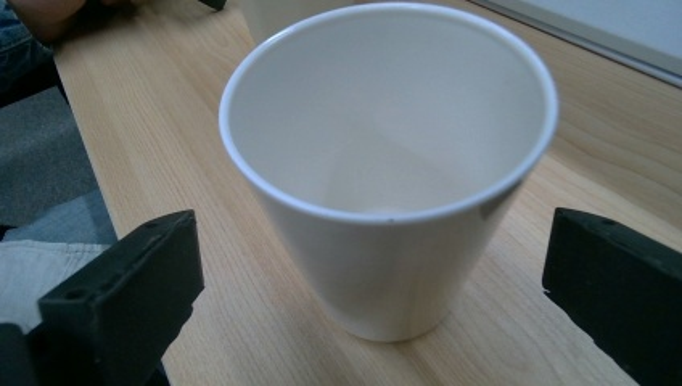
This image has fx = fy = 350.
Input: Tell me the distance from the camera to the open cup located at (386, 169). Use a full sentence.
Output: The range from the camera to the open cup located at (386, 169) is 133 millimeters.
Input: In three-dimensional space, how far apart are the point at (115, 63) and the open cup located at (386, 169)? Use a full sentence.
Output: The direct distance between the point at (115, 63) and the open cup located at (386, 169) works out to 280 millimeters.
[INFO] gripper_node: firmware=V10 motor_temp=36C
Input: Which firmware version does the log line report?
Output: The log line reports firmware version V10.
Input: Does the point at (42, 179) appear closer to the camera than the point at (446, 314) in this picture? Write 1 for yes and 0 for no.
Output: 0
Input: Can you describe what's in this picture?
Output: An empty white cup stands on a light wooden table between two black gripper fingers, with part of another pale container behind it and a person at the left edge.
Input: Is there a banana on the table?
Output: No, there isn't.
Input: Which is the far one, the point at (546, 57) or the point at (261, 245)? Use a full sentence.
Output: Between the point at (546, 57) and the point at (261, 245), the more distant from the lens is the point at (546, 57).
